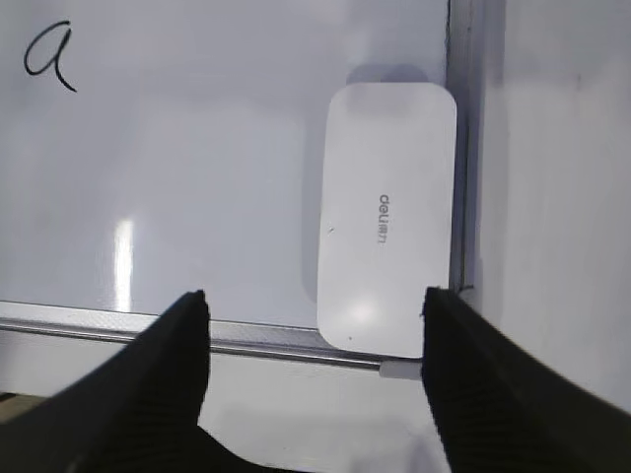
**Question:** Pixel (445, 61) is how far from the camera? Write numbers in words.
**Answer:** Twenty-six centimetres.

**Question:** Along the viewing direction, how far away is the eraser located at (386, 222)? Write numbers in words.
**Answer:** Twenty-three centimetres.

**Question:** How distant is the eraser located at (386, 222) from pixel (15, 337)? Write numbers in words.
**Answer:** Twenty-five centimetres.

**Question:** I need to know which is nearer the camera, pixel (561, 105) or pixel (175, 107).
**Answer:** Pixel (561, 105).

